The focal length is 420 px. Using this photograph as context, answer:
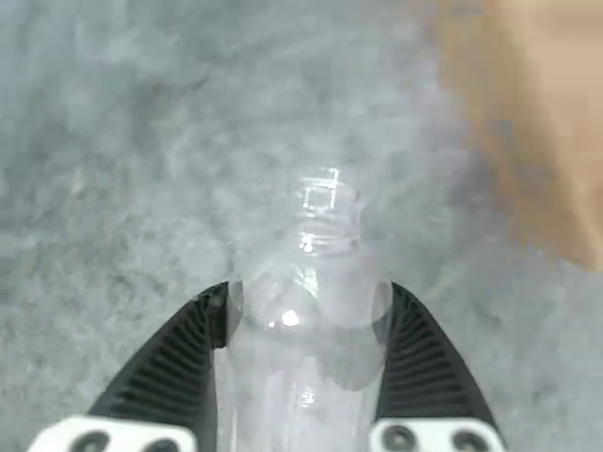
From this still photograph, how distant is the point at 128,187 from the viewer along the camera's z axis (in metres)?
0.18

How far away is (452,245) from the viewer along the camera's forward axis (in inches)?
7.93

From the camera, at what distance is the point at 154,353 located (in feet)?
0.31

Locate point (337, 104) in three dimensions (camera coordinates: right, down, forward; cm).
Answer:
(1.1, -5.2, 18.1)

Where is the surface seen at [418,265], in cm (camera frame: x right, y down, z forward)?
(5.1, 1.8, 20.1)

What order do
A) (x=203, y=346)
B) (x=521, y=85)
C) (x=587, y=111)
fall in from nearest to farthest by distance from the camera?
(x=203, y=346) → (x=521, y=85) → (x=587, y=111)

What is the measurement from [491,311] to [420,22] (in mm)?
139

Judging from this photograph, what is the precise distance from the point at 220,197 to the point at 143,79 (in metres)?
0.06

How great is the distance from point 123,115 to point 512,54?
0.470ft

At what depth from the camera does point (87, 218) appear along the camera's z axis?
178mm

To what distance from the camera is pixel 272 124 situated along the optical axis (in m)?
0.18

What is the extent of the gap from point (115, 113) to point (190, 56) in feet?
0.12

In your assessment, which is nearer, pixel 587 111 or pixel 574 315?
pixel 587 111

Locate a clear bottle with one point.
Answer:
(321,221)

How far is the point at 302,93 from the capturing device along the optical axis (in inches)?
7.01

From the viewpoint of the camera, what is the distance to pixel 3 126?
167 mm

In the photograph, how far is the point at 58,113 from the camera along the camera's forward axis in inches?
6.60
